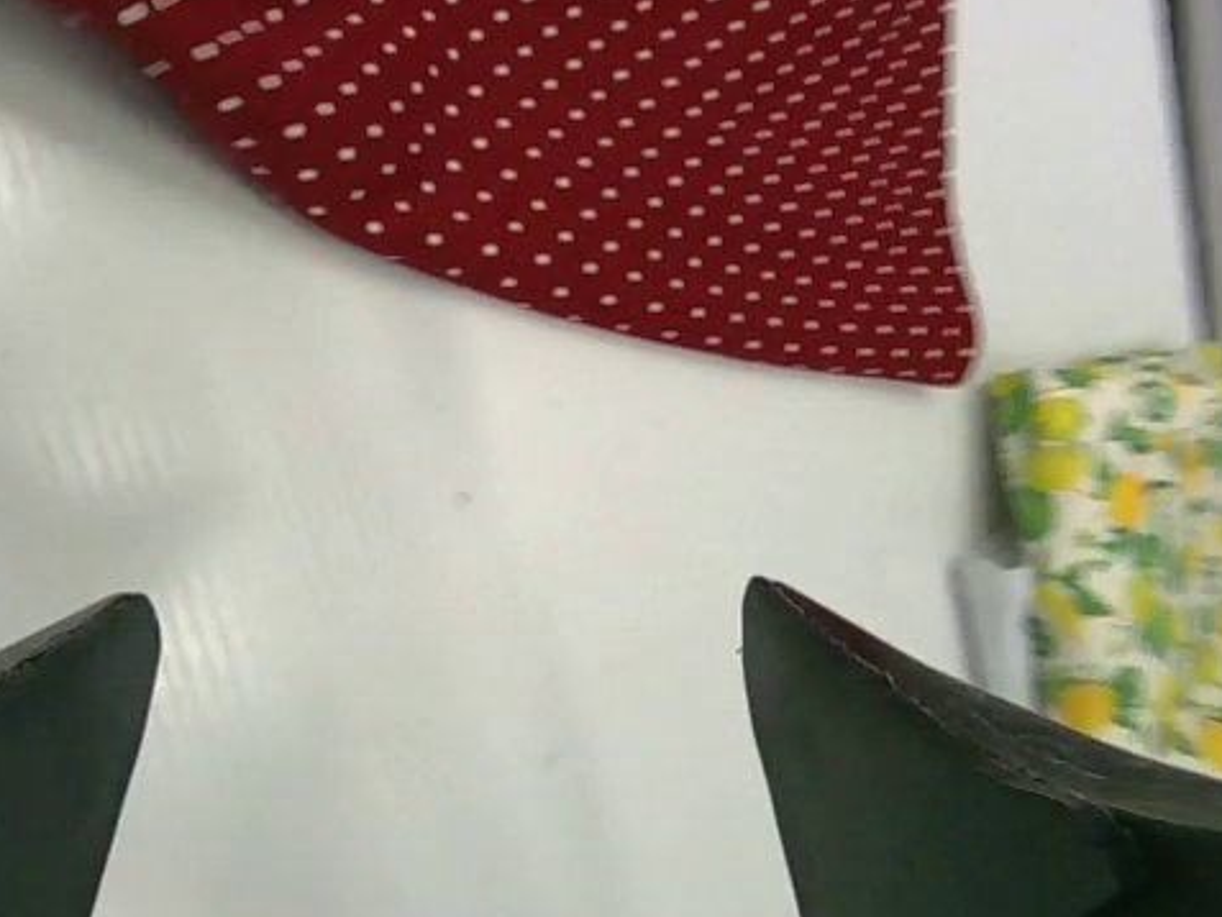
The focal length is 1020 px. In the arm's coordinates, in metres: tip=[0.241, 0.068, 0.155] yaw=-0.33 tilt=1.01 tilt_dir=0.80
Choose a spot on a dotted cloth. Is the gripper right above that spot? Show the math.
Dotted cloth: at (621, 93)
Spot straight below the gripper: (179, 556)
Offset right in the picture ~ 0.137 m
Offset up in the picture ~ 0.140 m
Picture right, in the arm's axes = (cos(yaw), sin(yaw)) = (cos(-0.33), sin(-0.33)) = (0.946, -0.324)
Picture up, in the arm's axes = (-sin(yaw), cos(yaw)) = (0.324, 0.946)
Move = offset right * picture right + offset up * picture up = 0.137 * (0.946, -0.324) + 0.140 * (0.324, 0.946) = (0.175, 0.088) m
Target = tip + move = (0.241, 0.068) + (0.175, 0.088) = (0.416, 0.156) m
Distance to move = sqrt(0.175**2 + 0.088**2) = 0.196 m
Lined up (within 0.02 m)? 0.196 >= 0.02, so no
